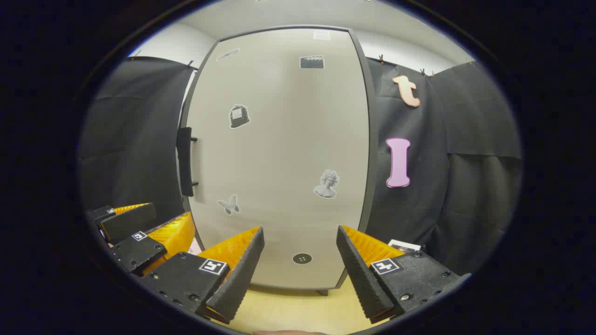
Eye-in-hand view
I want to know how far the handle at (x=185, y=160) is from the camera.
The camera sees the handle at (x=185, y=160) at a depth of 21.3 centimetres.

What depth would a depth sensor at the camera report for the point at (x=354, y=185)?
The point at (x=354, y=185) is at a depth of 22.5 centimetres.

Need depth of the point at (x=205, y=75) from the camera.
The camera sees the point at (x=205, y=75) at a depth of 21.8 centimetres.

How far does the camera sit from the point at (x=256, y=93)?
Looking through the camera, the point at (x=256, y=93) is about 22.1 centimetres away.

